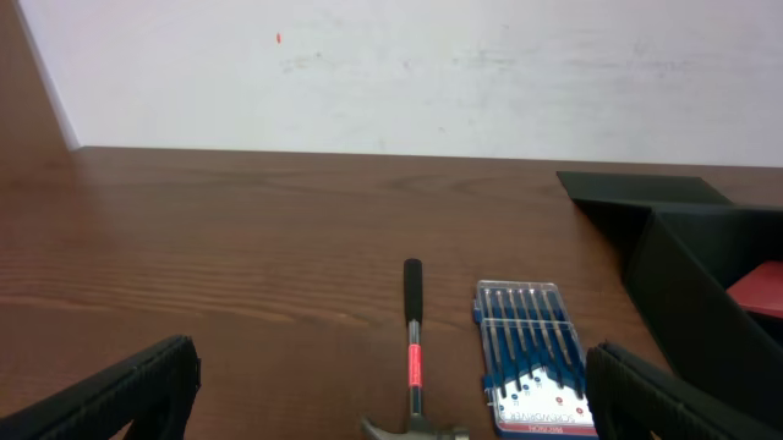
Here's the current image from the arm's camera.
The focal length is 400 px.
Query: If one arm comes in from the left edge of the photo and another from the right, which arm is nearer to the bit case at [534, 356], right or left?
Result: right
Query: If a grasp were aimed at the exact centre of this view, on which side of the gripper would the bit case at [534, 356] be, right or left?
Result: right
